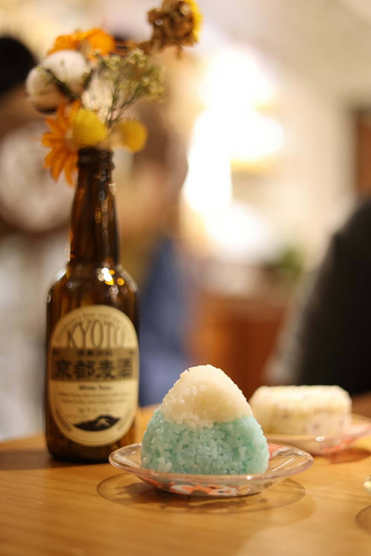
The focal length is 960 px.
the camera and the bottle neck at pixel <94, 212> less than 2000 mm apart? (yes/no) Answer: Yes
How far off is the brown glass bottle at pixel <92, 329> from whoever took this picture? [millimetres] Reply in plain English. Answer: Roughly 685 mm from the viewpoint.
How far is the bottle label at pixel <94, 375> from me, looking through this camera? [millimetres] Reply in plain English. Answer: Estimated at 683 mm.
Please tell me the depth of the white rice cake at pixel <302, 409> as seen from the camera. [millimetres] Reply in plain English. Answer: It's about 702 mm away.
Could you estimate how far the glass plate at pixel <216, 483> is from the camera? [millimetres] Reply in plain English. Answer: Around 570 mm.
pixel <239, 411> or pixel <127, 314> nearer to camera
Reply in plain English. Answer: Pixel <239, 411>, by the look of it.
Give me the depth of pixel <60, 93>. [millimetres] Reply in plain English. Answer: Roughly 716 mm from the viewpoint.
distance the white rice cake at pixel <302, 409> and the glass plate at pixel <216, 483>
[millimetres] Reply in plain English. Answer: Estimated: 151 mm.
